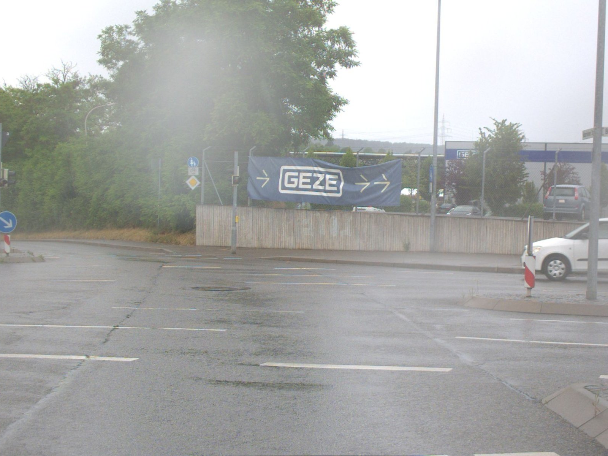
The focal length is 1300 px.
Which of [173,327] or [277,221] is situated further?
[277,221]

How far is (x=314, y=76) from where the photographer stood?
160 feet

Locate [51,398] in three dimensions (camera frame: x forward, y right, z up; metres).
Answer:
(10.39, -2.01, -1.34)

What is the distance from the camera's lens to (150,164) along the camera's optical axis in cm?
6420

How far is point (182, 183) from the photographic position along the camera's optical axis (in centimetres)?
5391

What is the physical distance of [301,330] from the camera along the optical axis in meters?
16.0

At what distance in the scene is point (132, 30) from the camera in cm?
5911

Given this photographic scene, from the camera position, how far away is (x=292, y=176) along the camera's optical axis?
44.7 meters

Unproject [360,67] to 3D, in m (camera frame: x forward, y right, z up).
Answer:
(51.02, 2.22, 6.27)

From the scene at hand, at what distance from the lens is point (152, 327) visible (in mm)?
16244

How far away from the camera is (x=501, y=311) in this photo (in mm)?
19950

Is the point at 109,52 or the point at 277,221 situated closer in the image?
the point at 277,221

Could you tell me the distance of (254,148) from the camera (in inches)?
2019

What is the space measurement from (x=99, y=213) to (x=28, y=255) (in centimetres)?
3839

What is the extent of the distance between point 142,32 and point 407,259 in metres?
27.8

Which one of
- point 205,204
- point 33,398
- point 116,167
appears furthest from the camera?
point 116,167

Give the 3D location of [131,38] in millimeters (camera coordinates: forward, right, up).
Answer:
(59521, -7866, 8570)

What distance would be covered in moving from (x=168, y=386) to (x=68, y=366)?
1665 mm

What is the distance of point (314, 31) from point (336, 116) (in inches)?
157

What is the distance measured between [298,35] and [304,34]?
5.91 feet

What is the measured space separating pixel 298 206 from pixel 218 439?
3617cm

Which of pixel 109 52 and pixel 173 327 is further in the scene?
pixel 109 52

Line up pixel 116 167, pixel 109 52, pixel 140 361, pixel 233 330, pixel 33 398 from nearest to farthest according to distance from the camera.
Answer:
pixel 33 398, pixel 140 361, pixel 233 330, pixel 109 52, pixel 116 167
